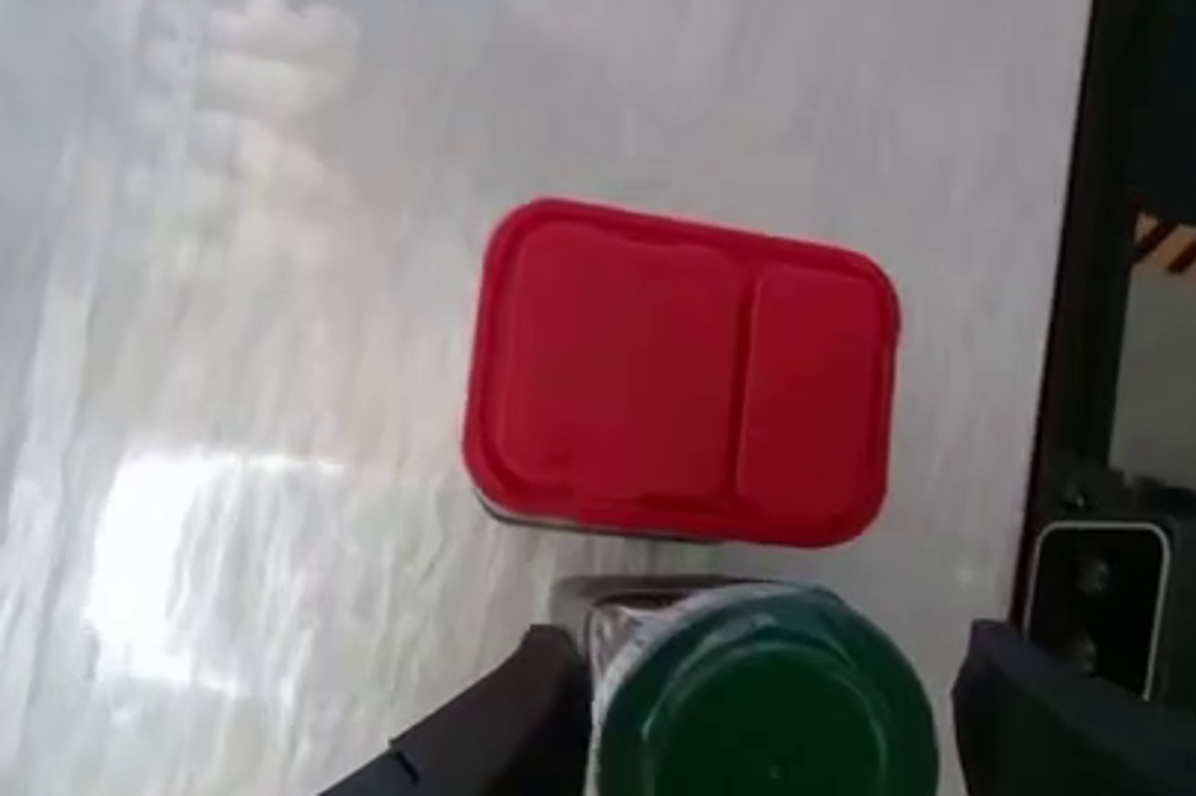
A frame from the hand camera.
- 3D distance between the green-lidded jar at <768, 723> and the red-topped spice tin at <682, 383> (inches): 2
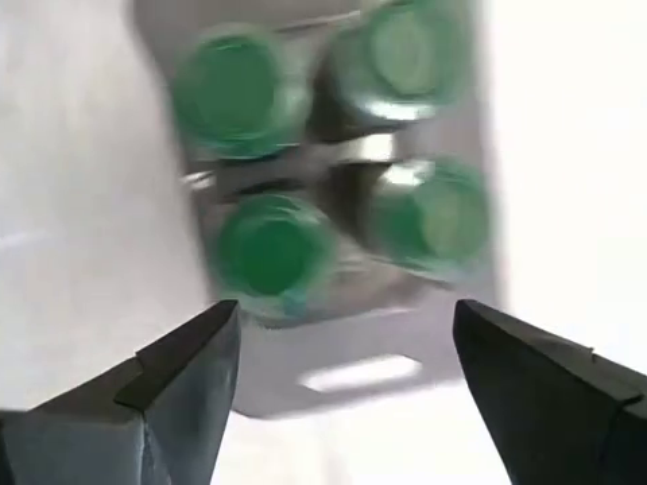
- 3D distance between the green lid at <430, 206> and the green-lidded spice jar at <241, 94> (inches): 3
